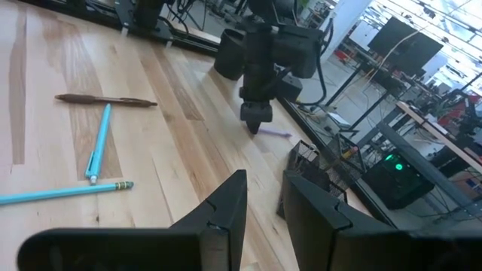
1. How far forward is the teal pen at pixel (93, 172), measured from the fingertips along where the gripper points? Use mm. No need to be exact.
145 mm
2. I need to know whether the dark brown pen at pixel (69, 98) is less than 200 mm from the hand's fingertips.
Nope
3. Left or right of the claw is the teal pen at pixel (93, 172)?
Left
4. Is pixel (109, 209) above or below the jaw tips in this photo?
Below
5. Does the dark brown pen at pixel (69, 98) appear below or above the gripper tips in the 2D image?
Above
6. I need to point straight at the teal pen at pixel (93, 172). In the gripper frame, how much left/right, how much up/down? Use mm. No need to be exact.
Left: 178 mm / down: 77 mm
